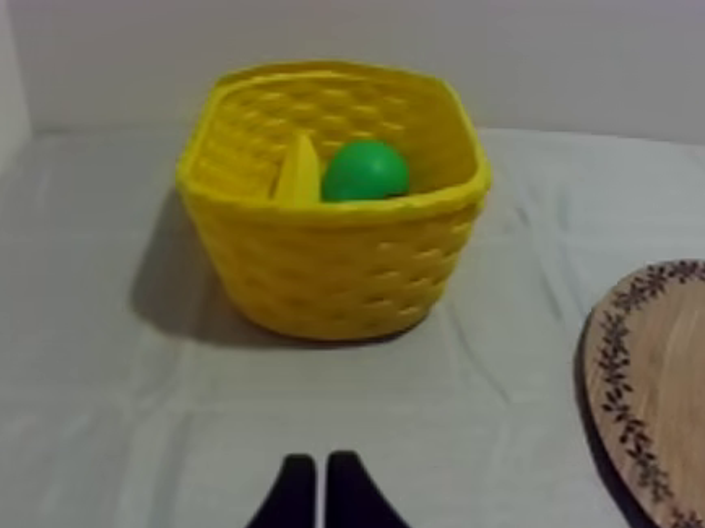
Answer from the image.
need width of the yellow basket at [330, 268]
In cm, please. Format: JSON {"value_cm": 17.4}
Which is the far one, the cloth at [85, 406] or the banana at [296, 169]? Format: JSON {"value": "banana"}
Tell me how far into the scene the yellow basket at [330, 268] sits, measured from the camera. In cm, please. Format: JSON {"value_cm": 35.2}
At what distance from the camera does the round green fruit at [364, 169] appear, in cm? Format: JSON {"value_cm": 45.7}
